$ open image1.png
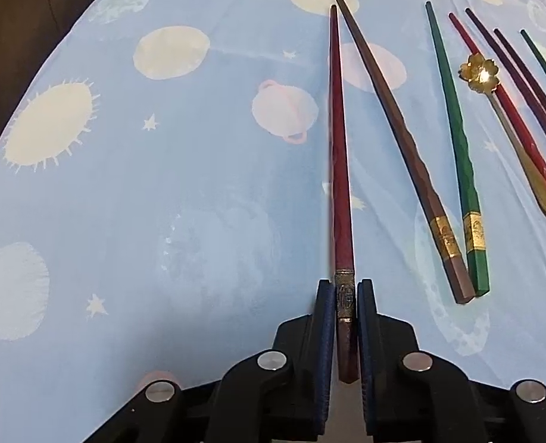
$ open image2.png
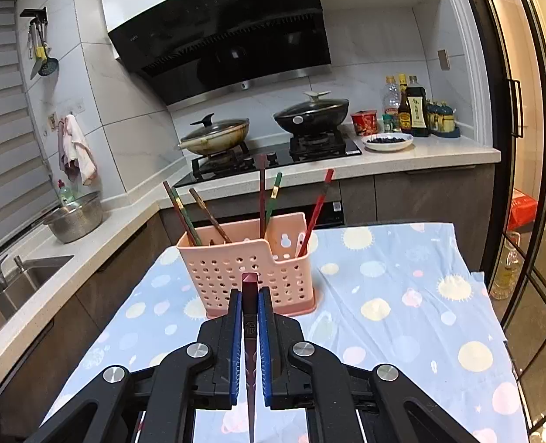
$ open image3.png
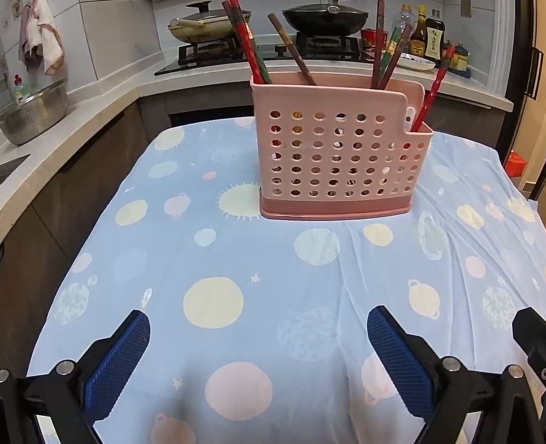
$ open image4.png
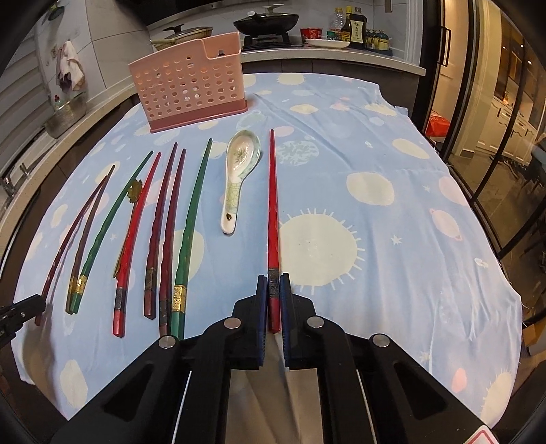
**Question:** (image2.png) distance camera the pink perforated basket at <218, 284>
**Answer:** 391 mm

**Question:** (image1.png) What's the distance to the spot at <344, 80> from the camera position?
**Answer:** 194 mm

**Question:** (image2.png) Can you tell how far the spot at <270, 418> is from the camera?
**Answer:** 254 mm

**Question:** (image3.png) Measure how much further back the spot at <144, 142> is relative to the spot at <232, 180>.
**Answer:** 435 mm

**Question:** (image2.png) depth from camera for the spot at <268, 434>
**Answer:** 236 mm

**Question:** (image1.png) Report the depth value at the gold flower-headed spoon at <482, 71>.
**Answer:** 193 mm

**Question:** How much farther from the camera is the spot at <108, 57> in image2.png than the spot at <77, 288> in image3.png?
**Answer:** 650 mm

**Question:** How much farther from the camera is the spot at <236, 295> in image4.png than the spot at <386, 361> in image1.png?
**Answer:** 58 mm

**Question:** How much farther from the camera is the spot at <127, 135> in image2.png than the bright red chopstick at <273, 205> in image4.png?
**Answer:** 851 mm

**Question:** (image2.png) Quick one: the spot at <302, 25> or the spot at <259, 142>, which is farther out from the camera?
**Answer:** the spot at <259, 142>

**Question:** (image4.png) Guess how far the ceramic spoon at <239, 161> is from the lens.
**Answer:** 205 mm

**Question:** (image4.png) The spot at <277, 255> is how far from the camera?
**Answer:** 145 mm

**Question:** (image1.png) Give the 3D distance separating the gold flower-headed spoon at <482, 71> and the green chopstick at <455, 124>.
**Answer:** 56 mm

